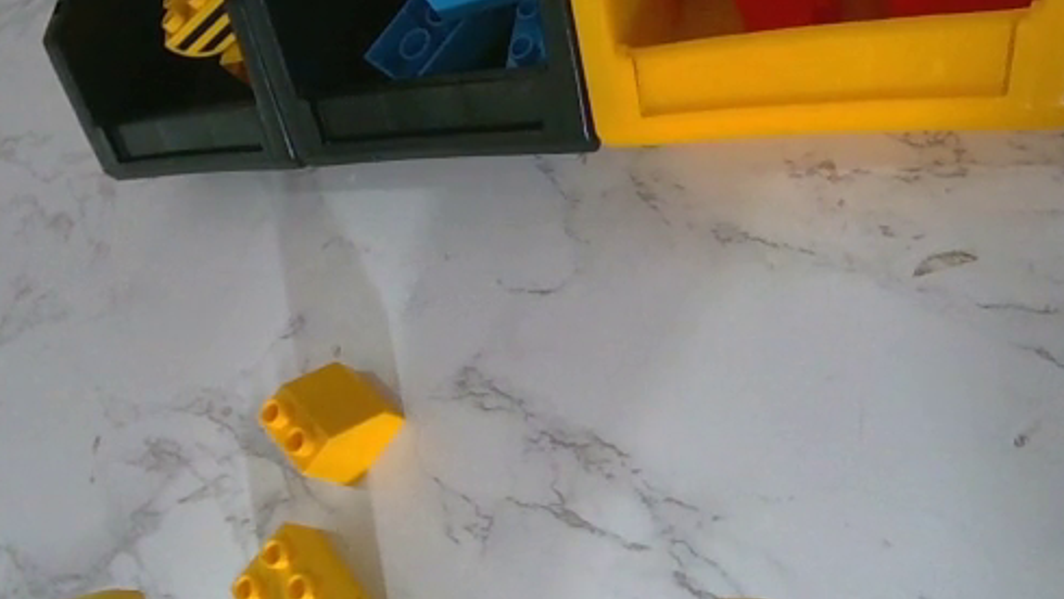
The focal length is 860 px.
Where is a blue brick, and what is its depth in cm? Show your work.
Location: (420, 44)
Opposite edges: (385, 32), (492, 51)
Size in pixels = sqrt((492 - 385)**2 + (51 - 32)**2) = 109 px
Real size ~ 4.3 cm
Distance = focal length * real size / size in pixels = 860 * 4.3 / 109 = 33.9 cm
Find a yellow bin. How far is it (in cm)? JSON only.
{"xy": [672, 66], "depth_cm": 24.1}
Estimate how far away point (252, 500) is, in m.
0.326
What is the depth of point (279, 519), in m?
0.316
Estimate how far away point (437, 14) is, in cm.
32.4
